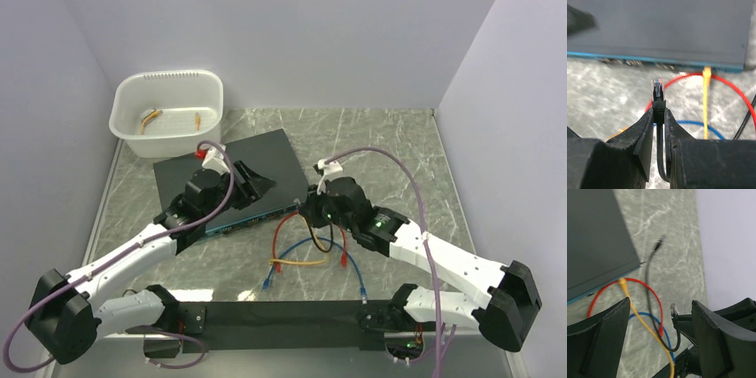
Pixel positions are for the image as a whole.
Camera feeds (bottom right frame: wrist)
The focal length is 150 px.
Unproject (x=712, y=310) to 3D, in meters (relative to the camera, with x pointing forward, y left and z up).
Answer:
(0.754, -0.253, -0.134)

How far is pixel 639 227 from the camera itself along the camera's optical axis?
42.2 cm

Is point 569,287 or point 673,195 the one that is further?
point 673,195

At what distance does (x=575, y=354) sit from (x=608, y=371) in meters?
0.044

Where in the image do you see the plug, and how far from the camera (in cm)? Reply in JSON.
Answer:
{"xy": [674, 308], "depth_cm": 23.6}

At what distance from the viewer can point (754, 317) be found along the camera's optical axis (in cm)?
19.6

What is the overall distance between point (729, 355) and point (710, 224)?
2.517ft

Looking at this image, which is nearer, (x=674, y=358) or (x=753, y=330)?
(x=753, y=330)

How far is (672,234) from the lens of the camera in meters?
0.546

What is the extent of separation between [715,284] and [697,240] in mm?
226

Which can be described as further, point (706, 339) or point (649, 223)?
point (649, 223)

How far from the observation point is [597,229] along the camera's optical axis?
11.00 inches

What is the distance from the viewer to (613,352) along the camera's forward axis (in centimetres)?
10.7

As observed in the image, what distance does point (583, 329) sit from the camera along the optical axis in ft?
0.252

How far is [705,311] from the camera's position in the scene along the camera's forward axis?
0.110 m

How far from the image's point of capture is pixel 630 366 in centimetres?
36.0

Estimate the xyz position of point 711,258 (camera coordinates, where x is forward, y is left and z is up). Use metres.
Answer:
(0.738, -0.243, 0.121)

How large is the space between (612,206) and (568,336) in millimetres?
309
